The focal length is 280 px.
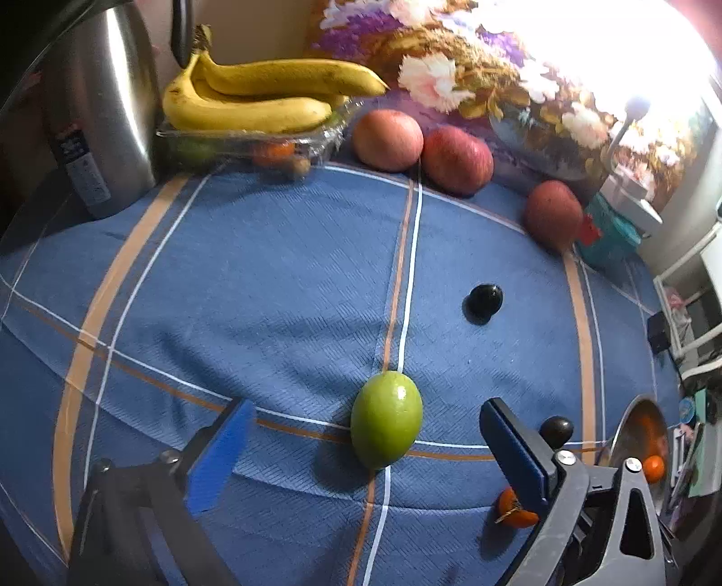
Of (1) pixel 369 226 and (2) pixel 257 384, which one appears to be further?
(1) pixel 369 226

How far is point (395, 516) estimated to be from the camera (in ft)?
0.436

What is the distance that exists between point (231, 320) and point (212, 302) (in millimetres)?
20

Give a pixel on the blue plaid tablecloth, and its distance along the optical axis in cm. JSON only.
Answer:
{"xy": [271, 289], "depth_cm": 17.6}

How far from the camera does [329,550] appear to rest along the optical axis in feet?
0.382

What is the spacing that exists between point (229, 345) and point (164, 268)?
85mm

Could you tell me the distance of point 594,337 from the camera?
0.228 m

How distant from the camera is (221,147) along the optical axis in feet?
0.607

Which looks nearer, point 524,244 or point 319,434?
point 319,434

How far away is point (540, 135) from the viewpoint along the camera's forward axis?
0.763 ft

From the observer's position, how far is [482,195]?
0.275m

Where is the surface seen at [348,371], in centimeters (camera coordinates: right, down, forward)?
(-1.0, 3.3, 16.5)

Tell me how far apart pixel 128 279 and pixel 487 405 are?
24.6 cm

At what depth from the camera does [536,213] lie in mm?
245

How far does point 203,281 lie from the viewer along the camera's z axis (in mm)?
168

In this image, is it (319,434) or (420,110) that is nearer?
(319,434)

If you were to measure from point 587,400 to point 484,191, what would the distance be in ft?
0.838

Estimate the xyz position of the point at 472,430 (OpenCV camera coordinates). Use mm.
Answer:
(72, 76, 165)
